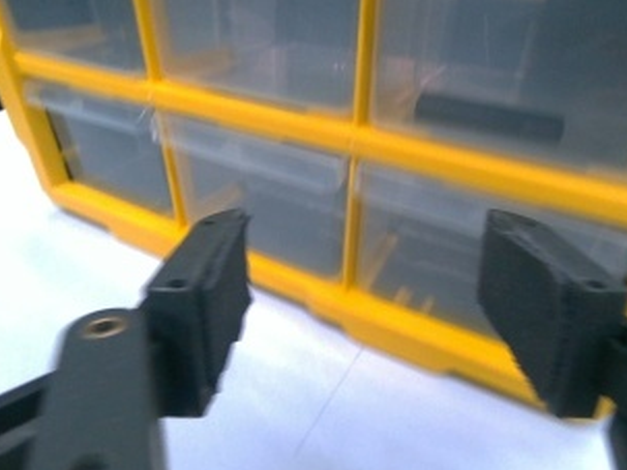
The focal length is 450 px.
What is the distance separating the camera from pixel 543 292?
81 mm

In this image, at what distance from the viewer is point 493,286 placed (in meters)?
0.10

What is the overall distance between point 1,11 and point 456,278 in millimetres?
309

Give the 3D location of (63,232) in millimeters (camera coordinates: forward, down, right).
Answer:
(336, -2, -184)

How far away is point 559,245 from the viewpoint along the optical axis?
0.09 m

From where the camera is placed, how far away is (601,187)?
0.505 ft

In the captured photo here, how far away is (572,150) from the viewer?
0.15 m

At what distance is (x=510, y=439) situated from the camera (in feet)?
0.67

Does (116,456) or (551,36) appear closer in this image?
(116,456)

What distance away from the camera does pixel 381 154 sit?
190 mm

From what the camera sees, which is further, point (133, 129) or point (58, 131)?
point (58, 131)

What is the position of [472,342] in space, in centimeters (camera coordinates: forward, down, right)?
(21.9, 5.3, 7.9)

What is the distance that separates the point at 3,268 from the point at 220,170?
172 millimetres

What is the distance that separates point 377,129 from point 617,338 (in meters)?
0.13

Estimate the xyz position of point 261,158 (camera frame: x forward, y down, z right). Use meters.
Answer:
(0.217, -0.037, -0.025)

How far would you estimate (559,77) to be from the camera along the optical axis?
146 millimetres

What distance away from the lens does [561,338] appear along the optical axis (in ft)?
0.25

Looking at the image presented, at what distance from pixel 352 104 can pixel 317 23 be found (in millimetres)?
35

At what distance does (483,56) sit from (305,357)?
169mm

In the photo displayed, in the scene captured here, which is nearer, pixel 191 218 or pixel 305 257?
pixel 305 257

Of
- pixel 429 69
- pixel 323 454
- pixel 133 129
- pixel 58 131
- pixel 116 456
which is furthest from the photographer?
pixel 58 131

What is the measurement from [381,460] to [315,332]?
80 millimetres

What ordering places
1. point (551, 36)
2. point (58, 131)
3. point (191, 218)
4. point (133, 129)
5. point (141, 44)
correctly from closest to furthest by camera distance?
point (551, 36) < point (141, 44) < point (133, 129) < point (191, 218) < point (58, 131)
